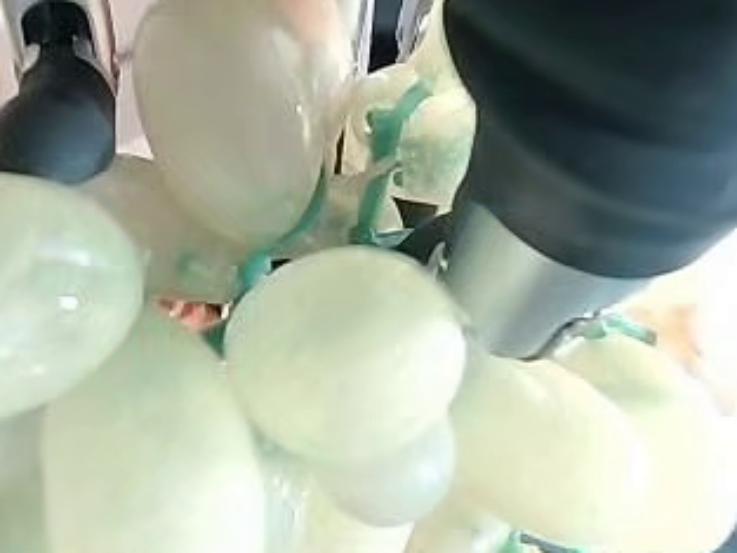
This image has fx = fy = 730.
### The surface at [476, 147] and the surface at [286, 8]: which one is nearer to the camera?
surface at [476, 147]

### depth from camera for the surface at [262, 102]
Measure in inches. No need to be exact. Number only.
4

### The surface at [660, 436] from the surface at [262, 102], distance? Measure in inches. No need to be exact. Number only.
3

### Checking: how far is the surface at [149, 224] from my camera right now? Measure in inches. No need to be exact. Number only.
4

